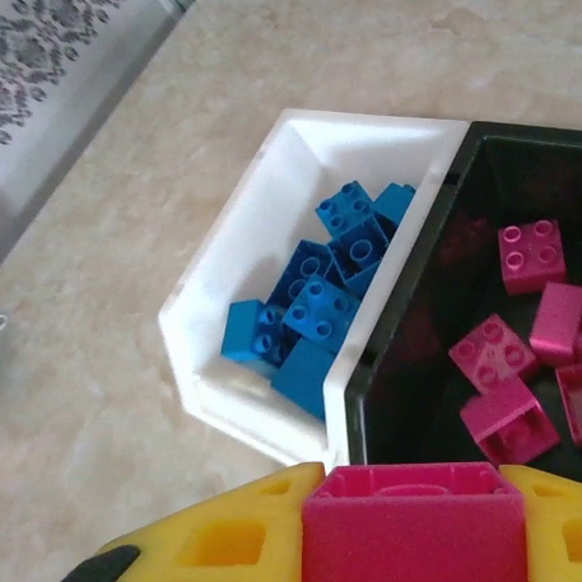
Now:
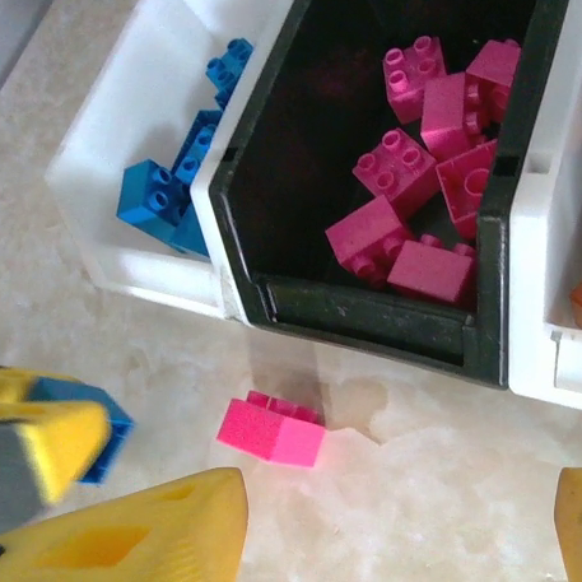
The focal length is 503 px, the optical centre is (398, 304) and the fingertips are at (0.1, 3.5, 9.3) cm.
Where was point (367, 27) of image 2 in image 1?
[487, 196]
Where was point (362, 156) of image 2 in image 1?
[460, 341]
